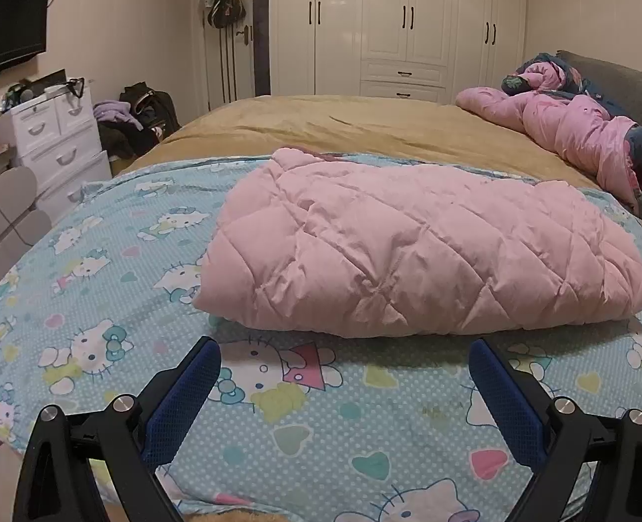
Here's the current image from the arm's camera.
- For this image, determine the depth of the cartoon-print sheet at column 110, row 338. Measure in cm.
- The depth is 27.1 centimetres.
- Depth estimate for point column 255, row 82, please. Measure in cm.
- Approximately 249.5 centimetres.
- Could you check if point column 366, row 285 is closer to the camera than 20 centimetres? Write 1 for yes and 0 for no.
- 0
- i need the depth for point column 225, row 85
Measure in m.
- Roughly 2.738 metres.
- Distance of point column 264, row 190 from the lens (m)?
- Its depth is about 0.326 metres.
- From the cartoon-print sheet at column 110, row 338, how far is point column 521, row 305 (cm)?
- ~42.1 centimetres
